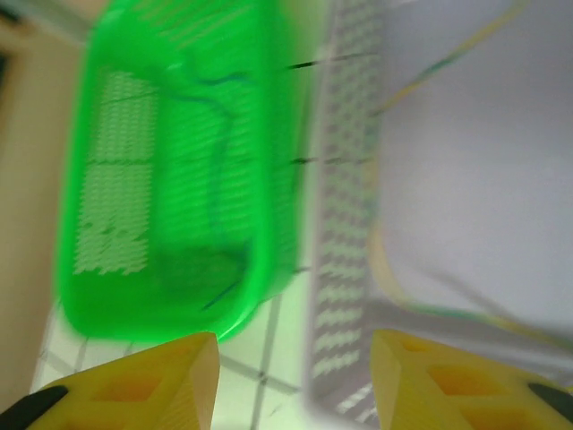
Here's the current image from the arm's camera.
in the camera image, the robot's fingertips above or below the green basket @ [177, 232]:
below
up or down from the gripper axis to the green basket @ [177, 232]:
down
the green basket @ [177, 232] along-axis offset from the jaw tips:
28.6 cm
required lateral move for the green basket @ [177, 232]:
left
